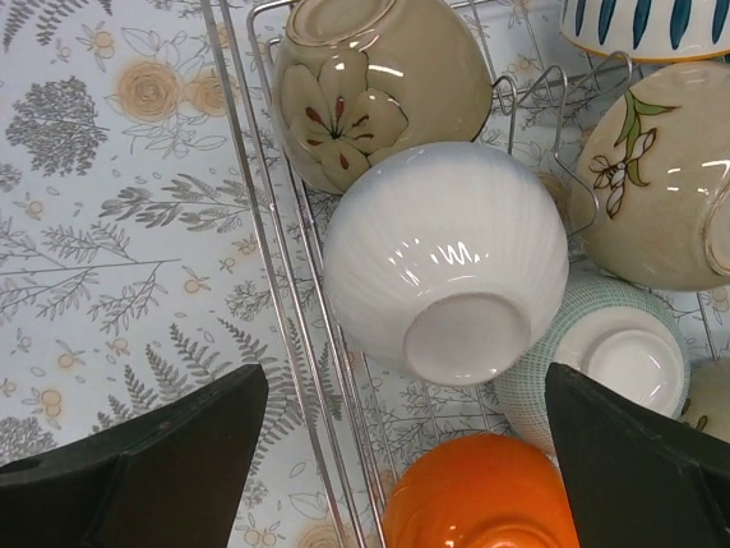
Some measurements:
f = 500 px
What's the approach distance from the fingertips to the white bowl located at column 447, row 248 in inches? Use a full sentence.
Along the gripper's pointing direction, the white bowl located at column 447, row 248 lies ahead of the fingertips by 2.4 in.
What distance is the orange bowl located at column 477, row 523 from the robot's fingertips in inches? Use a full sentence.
The gap between the jaw tips and the orange bowl located at column 477, row 523 is about 5.0 in.
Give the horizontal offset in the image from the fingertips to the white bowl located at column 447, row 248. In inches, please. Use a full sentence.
Centering the tool tip on the white bowl located at column 447, row 248 calls for a sideways translation of 0.6 in right.
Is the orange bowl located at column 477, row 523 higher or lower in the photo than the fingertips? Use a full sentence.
The orange bowl located at column 477, row 523 is lower in the photo.
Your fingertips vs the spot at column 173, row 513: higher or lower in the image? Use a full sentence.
The fingertips are higher in the image.
